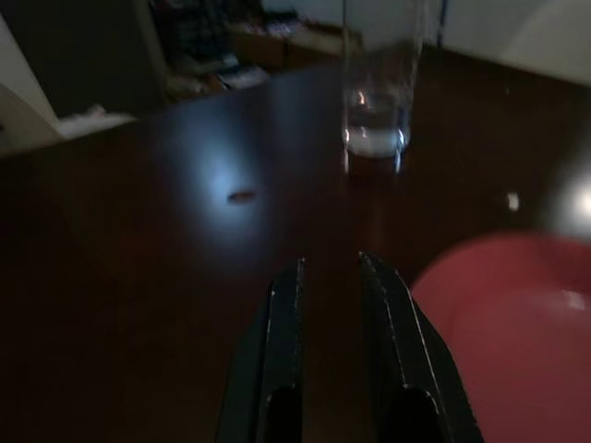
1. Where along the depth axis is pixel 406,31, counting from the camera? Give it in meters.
0.331 m
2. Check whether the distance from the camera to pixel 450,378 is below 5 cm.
no
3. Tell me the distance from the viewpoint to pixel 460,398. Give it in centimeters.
6.4 cm
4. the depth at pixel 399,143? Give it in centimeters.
39.7 cm
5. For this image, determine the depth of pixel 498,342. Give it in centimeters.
22.2 cm
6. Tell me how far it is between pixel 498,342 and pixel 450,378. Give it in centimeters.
18.4 cm
